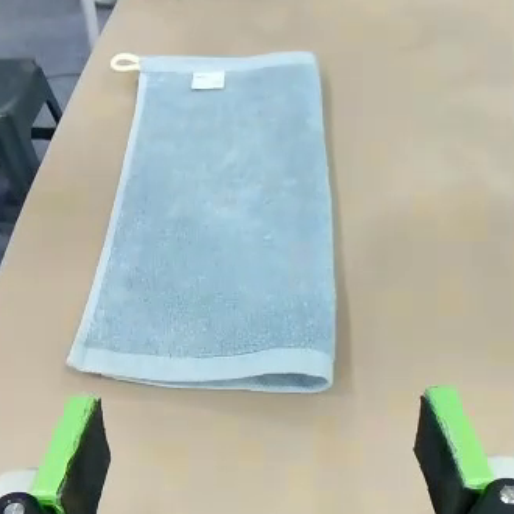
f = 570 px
Q1. how wide the towel located at x=212, y=295 is? I need it in millimetres.
A1. Around 178 mm

Q2. Say the depth of the white label located at x=206, y=81. I need it in millimetres.
A2. Around 555 mm

Q3. Could you estimate how far the towel located at x=212, y=295 is from the camera? I need it in millimetres.
A3. Around 406 mm

Q4. Measure how far the white label located at x=206, y=81 and the towel located at x=212, y=295 are from each other. I need it in millimetres.
A4. Around 252 mm

